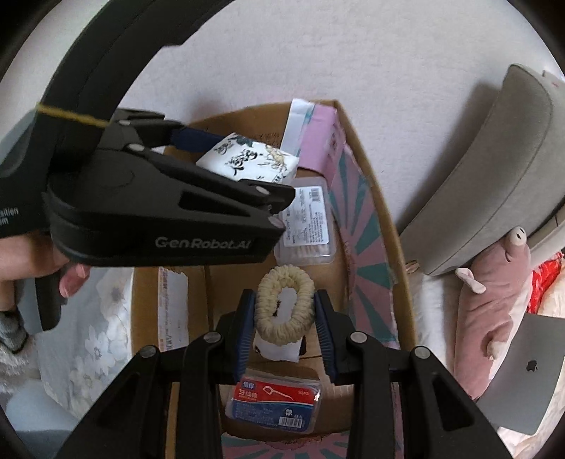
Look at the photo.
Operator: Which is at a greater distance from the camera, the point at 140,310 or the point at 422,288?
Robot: point at 422,288
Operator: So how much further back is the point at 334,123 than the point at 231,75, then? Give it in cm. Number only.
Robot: 3.1
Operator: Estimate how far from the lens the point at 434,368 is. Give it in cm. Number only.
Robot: 5.1
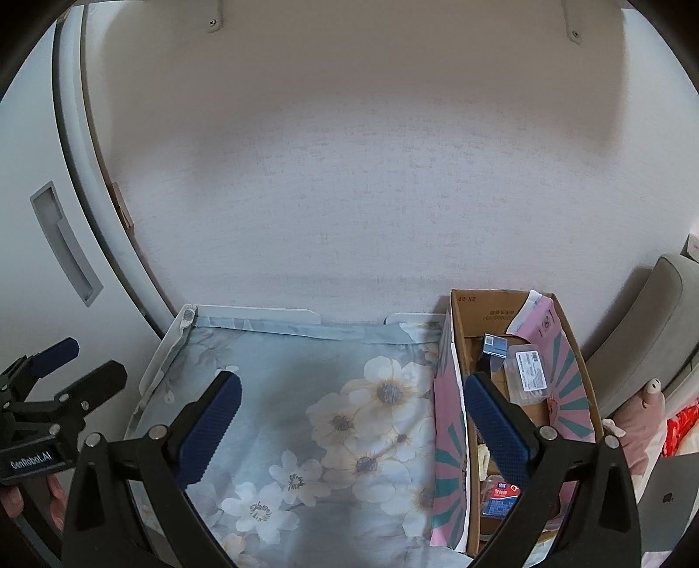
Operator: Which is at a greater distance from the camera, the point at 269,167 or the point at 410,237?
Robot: point at 410,237
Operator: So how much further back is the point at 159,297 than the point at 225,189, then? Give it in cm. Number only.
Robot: 11.0
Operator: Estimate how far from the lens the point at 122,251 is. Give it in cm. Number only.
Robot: 30.0
